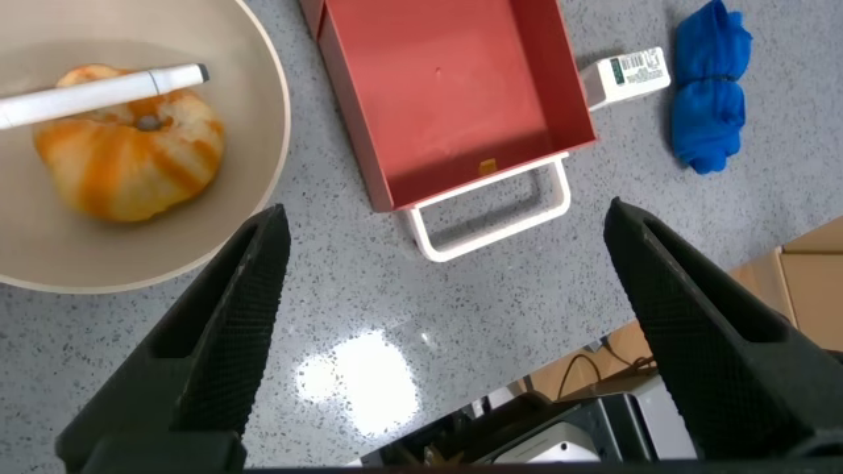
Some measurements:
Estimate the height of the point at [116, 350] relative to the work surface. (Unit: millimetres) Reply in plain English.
It's 0 mm up.

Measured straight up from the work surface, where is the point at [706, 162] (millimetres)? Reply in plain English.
Its height is 33 mm.

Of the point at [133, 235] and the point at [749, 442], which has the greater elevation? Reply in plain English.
It's the point at [749, 442].

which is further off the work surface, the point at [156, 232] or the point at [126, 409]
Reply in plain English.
The point at [126, 409] is higher.

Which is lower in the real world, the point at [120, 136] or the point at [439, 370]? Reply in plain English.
The point at [439, 370] is lower.

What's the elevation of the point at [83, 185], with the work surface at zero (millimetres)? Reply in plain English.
Its height is 49 mm.

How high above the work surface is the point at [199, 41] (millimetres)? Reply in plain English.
It's 40 mm up.

